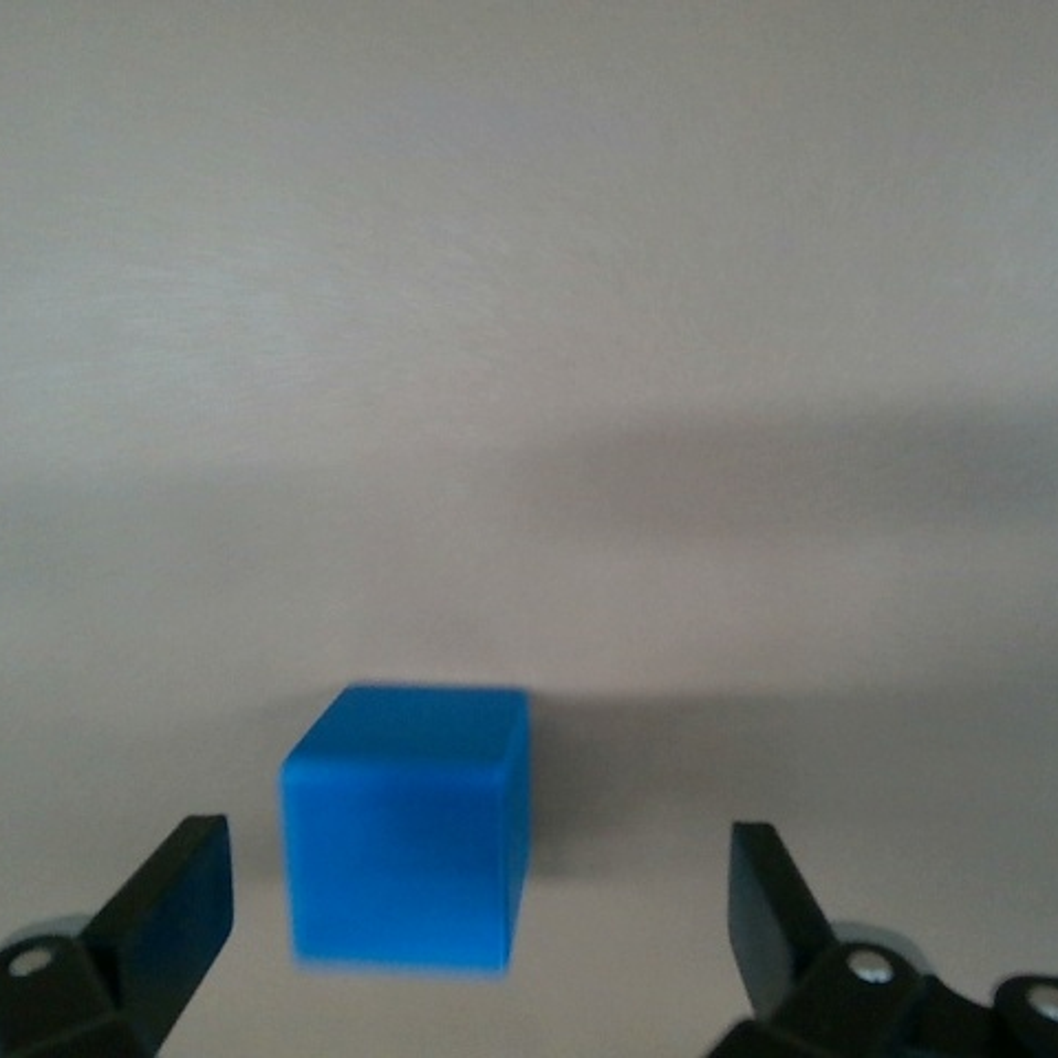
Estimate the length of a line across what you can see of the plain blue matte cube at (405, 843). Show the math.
Actual size ≈ 6.5 cm
Edge pixels: (405, 686), (405, 968)
Apparent size = 968 - 686 = 282 px
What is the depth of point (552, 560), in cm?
21.5
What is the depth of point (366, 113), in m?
0.198
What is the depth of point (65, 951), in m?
0.105
